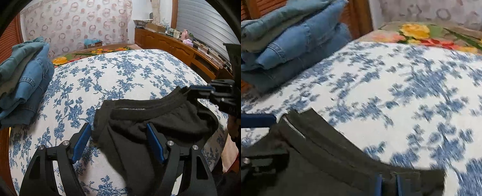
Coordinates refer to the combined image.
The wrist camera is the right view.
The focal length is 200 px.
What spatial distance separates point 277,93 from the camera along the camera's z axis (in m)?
0.354

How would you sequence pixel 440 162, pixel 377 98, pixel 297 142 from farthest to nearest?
pixel 377 98 > pixel 297 142 > pixel 440 162

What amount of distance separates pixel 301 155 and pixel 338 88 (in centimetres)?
14.7

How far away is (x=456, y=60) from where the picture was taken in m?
0.306

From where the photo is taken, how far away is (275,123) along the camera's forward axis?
241 mm

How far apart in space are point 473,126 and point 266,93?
1.182 feet

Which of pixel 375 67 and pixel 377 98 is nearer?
pixel 377 98

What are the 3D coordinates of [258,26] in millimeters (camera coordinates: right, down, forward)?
(-176, -126, 293)

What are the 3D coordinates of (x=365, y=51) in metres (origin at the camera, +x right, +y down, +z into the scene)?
(0.005, -0.097, 0.408)

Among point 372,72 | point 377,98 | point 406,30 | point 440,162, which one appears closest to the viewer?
point 440,162

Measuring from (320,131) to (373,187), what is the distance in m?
0.117

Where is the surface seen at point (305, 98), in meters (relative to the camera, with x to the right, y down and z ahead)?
(-0.089, -0.002, 0.310)

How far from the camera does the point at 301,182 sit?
0.161 m

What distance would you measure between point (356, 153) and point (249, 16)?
0.924 meters

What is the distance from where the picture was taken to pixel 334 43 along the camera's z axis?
0.437m

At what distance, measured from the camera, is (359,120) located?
0.238 metres

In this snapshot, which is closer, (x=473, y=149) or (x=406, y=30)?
(x=473, y=149)

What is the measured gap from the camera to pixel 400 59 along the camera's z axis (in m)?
0.344

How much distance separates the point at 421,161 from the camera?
17.2 centimetres

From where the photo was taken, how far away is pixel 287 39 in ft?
1.097

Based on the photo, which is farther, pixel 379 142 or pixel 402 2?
pixel 402 2

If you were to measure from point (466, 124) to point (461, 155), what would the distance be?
1.74 inches

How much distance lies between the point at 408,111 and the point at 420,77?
7.8 cm
